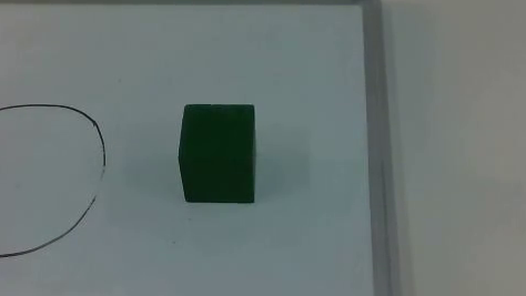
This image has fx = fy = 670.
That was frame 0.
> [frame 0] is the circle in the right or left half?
left
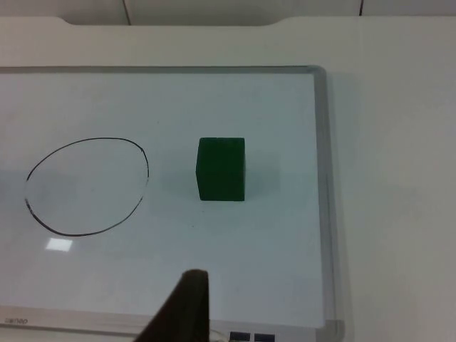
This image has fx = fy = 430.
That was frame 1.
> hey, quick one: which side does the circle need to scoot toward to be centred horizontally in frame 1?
right
